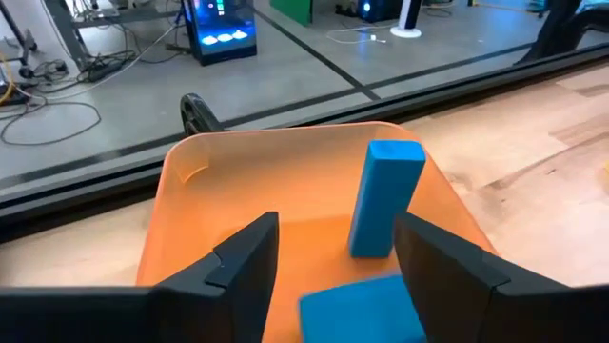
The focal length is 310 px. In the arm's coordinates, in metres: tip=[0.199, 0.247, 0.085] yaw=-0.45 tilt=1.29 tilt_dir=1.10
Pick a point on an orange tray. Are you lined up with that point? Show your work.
Orange tray: pixel (201, 201)
Going straight down, the gripper lands at: (328, 288)
Error right in the picture ≈ -0.067 m
Error up in the picture ≈ 0.052 m
Picture right, in the arm's axes = (cos(yaw), sin(yaw)) = (cos(-0.45), sin(-0.45)) = (0.900, -0.435)
Picture up, in the arm's axes = (-sin(yaw), cos(yaw)) = (0.435, 0.900)
Move = error right × picture right + error up × picture up = -0.067 × (0.900, -0.435) + 0.052 × (0.435, 0.900) = (-0.038, 0.076) m
Target = tip + move = (0.199, 0.247) + (-0.038, 0.076) = (0.161, 0.323) m
Length of the move = √((-0.038)² + 0.076²) = 0.085 m
Lined up (within 0.02 m)? 0.085 ≥ 0.02, so no
